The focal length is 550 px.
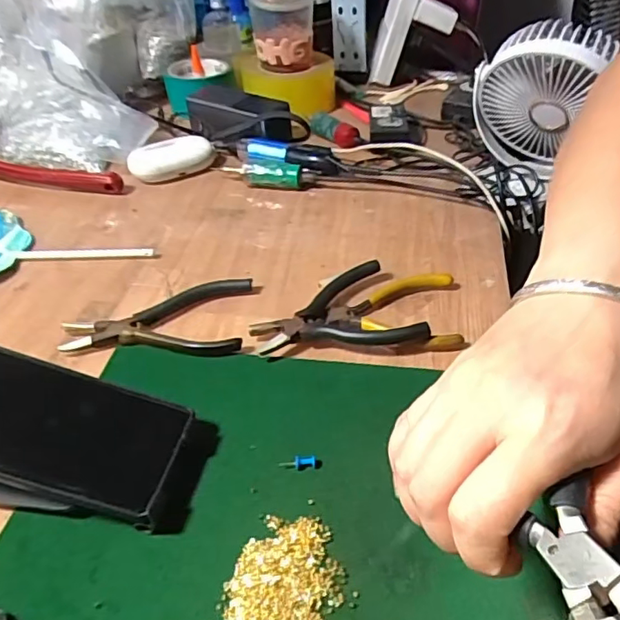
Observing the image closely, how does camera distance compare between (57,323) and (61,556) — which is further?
(57,323)

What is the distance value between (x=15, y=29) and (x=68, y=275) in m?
0.391

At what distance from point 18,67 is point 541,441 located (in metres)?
0.722

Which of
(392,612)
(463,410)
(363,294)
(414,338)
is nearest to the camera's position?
(463,410)

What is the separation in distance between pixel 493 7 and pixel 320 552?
896mm

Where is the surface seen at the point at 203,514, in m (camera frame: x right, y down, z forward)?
(-0.061, 0.119, 0.330)

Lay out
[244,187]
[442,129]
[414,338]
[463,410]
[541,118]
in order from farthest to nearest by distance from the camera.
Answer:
[442,129] > [244,187] > [541,118] > [414,338] > [463,410]

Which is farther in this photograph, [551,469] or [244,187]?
[244,187]

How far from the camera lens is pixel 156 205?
0.593 meters

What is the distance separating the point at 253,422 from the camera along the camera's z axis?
1.236 feet

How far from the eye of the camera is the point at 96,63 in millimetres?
753

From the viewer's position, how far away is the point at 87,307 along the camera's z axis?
0.475 metres

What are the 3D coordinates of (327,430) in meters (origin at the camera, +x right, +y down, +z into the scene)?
(0.012, 0.080, 0.365)

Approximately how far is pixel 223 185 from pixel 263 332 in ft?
0.827

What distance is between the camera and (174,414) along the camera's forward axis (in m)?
0.358

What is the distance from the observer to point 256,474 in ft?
1.137

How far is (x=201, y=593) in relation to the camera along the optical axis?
0.300 m

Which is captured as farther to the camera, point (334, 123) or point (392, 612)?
point (334, 123)

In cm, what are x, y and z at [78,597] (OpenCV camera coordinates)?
(-12.1, 15.3, 30.6)

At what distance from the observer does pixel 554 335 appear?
185mm

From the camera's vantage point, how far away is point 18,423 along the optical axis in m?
0.334

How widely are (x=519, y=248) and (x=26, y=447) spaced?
46.9cm

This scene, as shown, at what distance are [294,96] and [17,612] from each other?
2.023 ft
